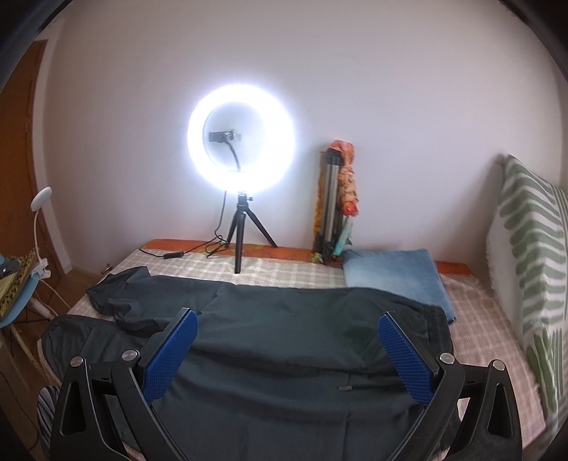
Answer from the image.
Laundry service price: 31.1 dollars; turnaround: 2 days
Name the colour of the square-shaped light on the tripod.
White, but the light is ring-shaped, not square.
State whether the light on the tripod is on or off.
The light is switched on and glowing brightly.
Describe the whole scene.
A dark garment is spread over a bed with a checked cover, in front of a plain pale wall. Behind it are a tripod-mounted light, a blue cushion-like item and an upright bundle with orange fabric, with a green-and-white striped fabric item to the right. Two black gripper fingers with blue pads reach in from the bottom.
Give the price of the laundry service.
31.1 dollars
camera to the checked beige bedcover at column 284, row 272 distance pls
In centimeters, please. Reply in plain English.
The depth of the checked beige bedcover at column 284, row 272 is 55.7 centimeters.
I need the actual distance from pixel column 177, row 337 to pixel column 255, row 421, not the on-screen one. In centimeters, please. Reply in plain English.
The estimated distance from pixel column 255, row 421 to pixel column 177, row 337 is 25.0 centimeters.
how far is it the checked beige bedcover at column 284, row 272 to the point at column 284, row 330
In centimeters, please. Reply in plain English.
Taking depth into account, the checked beige bedcover at column 284, row 272 and the point at column 284, row 330 are 19.7 centimeters apart.
